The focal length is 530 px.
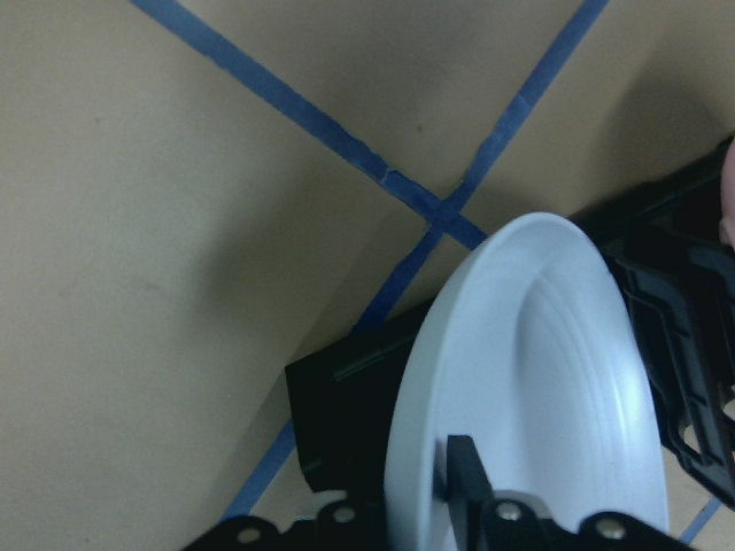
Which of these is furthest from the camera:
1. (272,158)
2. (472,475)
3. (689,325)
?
(272,158)

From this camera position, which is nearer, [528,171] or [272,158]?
[272,158]

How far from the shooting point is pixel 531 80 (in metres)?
0.219

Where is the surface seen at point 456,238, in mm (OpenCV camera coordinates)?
(37, -17, 230)

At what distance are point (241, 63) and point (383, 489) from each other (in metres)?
0.154

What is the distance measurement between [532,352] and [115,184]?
0.556ft

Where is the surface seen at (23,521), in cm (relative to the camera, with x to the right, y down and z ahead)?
(-14.4, 10.1, 21.9)

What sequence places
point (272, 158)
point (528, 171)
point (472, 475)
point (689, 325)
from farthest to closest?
point (528, 171) → point (272, 158) → point (689, 325) → point (472, 475)

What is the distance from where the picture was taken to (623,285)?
0.680 feet

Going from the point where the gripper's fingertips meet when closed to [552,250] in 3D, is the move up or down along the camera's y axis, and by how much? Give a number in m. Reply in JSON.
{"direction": "up", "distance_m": 0.067}

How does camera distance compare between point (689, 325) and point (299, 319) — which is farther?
point (299, 319)

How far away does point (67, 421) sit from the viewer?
21.3cm

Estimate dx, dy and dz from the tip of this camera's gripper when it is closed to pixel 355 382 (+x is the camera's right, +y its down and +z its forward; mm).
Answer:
(-18, -16, 51)

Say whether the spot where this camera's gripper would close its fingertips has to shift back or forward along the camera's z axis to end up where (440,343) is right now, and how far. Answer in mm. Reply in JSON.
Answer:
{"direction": "back", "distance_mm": 20}

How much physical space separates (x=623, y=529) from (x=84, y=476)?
0.207m

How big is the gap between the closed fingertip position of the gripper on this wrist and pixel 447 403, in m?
0.025

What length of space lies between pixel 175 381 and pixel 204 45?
0.428 ft

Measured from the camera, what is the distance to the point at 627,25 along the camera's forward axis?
8.76 inches

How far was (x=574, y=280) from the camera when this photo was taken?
20.6cm

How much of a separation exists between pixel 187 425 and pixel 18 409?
0.064 meters

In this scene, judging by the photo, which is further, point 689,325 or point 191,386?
point 191,386

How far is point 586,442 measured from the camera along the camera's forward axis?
21.9 centimetres

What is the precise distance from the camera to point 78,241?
19.7cm

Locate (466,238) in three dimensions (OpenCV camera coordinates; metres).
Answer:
(0.042, -0.017, 0.231)

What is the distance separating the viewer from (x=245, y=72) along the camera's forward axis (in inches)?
7.67

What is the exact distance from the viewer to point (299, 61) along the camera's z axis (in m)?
0.198

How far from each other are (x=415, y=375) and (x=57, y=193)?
0.146m
